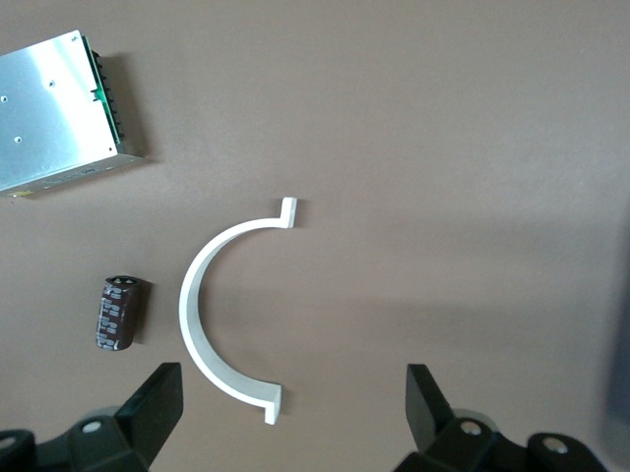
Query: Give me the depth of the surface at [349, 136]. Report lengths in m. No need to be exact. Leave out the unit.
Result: 0.32
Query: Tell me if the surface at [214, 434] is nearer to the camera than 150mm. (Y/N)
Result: N.
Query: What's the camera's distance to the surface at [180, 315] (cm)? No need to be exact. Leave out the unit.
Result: 33
